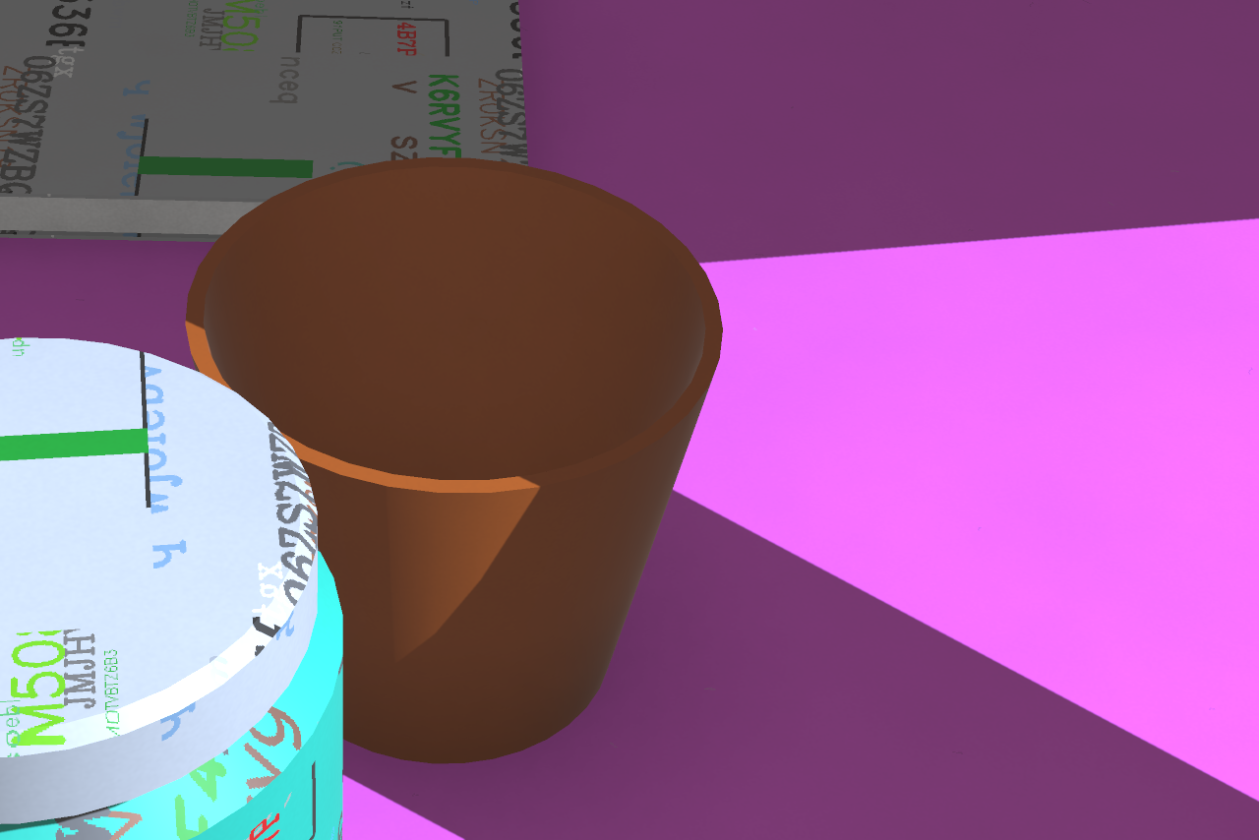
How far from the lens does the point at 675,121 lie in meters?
0.625

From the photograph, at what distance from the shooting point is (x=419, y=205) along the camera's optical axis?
469 mm

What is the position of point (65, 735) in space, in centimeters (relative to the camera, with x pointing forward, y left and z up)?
(27.6, 6.1, -3.4)

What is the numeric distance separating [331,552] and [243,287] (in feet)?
0.190

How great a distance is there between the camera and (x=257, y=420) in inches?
12.42

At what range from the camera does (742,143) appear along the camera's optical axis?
62.0 centimetres

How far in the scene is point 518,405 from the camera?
19.29 inches

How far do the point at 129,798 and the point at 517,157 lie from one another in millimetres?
320

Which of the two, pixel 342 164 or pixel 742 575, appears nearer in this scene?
pixel 742 575

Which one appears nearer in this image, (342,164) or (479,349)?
(479,349)

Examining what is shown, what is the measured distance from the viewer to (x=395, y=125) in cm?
59.3

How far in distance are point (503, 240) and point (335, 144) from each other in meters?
0.124

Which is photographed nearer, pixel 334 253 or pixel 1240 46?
pixel 334 253

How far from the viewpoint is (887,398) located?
55.0 cm

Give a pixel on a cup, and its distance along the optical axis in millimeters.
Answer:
[467,383], 490 millimeters

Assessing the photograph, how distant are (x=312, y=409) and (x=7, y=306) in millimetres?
108

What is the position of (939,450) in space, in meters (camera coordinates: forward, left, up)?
(0.538, -0.066, -0.007)

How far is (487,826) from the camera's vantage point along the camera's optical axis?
452 mm
